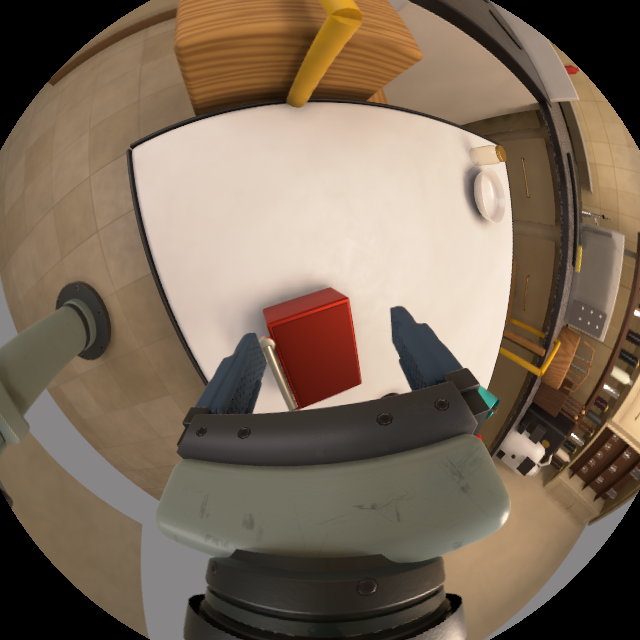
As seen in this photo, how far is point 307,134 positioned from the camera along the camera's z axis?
0.906ft

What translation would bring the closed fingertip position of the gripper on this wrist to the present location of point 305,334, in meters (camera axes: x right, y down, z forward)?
(-0.025, 0.009, 0.167)

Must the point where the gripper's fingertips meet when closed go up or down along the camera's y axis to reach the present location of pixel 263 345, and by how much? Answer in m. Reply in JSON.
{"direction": "down", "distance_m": 0.022}

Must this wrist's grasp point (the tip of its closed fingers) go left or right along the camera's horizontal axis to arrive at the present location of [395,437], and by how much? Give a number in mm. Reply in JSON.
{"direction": "right", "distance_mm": 16}

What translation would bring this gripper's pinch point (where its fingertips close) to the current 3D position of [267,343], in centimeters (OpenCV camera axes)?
(-7.4, 1.9, 13.3)

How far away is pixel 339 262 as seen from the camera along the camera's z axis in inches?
14.97

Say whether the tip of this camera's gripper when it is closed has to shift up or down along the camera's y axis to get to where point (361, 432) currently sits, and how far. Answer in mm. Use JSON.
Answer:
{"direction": "down", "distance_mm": 18}

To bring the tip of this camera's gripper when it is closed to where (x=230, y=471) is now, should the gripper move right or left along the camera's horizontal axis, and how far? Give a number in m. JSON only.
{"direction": "left", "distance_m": 0.028}

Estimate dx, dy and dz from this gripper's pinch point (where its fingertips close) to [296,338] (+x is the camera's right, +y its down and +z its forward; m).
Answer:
(-0.038, 0.015, 0.164)

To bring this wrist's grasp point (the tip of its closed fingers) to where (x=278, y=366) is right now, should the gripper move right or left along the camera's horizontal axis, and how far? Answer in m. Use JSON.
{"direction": "left", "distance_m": 0.063}

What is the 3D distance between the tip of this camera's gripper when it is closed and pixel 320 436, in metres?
0.100

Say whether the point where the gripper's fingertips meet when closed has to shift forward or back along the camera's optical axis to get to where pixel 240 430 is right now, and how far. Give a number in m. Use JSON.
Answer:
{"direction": "back", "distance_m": 0.092}

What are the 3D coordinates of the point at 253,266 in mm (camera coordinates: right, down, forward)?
(-107, -86, 334)

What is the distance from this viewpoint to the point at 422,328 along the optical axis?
0.357 feet

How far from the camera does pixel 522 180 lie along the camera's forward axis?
74.4cm

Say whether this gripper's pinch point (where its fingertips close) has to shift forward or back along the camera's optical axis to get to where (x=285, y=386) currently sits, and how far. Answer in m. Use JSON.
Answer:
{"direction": "forward", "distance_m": 0.165}

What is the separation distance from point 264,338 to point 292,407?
133mm

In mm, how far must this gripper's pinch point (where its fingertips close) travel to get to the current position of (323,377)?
223

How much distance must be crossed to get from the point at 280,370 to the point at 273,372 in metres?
0.011
